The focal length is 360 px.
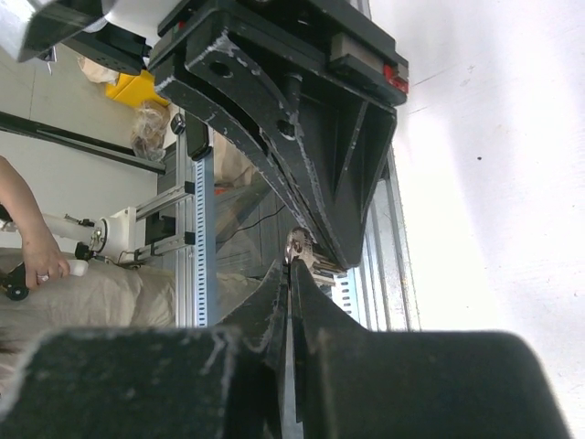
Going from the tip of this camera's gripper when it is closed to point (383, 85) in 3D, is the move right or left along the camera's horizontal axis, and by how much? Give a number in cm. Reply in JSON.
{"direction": "right", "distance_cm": 4.0}

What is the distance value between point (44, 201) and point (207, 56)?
248.5 centimetres

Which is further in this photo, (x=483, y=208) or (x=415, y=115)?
(x=415, y=115)

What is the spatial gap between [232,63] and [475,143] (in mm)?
416

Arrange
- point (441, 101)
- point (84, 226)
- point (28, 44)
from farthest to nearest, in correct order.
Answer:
point (84, 226)
point (441, 101)
point (28, 44)

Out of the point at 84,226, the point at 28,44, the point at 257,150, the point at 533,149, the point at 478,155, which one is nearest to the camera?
the point at 28,44

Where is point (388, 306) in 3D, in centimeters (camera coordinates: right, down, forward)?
(13.1, 11.8, 49.6)

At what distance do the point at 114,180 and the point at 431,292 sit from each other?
96.97 inches

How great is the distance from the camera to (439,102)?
48.3cm

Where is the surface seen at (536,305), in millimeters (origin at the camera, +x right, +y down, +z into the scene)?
(262, 91, 381)

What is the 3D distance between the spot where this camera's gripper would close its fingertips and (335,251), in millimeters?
33

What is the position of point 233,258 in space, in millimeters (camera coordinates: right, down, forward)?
(-297, 178, 1752)

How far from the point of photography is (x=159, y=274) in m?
1.06

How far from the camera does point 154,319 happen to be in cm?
101.6

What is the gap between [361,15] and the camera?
0.460 ft

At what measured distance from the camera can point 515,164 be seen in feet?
1.35

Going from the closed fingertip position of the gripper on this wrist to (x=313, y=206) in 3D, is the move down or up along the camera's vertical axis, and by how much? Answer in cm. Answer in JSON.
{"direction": "up", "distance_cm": 2.5}

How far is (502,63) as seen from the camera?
0.44 meters

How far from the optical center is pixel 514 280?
0.40m

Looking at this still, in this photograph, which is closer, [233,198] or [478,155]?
[478,155]

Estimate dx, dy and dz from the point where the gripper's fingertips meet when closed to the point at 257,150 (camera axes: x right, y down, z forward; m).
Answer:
(-0.015, -0.050, 0.010)

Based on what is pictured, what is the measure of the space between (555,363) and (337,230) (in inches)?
13.66

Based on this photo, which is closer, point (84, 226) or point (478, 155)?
point (478, 155)

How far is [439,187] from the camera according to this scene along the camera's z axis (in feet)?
1.53

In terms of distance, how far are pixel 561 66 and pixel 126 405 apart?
518 mm

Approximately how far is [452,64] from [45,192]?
237.9 centimetres

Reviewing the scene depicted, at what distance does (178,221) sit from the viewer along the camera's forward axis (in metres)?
0.88
